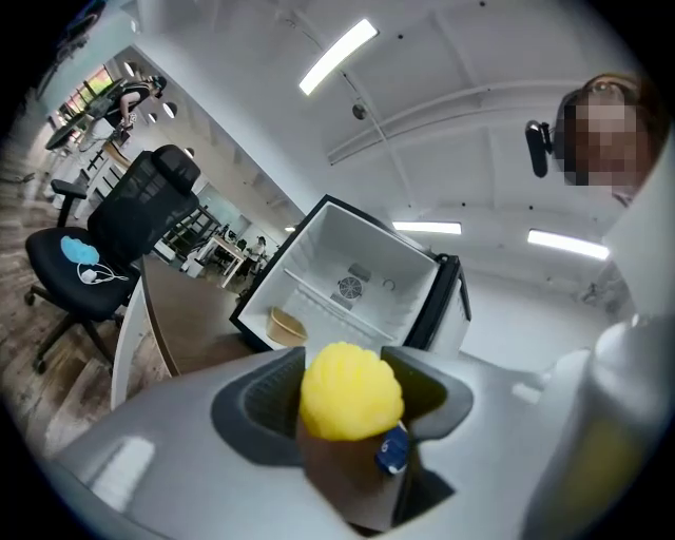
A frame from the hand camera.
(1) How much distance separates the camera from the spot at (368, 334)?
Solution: 22.1 in.
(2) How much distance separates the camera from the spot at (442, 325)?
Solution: 13.3 in.
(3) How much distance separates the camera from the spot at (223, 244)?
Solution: 118.1 in.
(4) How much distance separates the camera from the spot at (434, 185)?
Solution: 91.8 in.
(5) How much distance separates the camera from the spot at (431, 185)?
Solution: 92.7 in.
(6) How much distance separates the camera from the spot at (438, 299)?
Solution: 13.9 in.
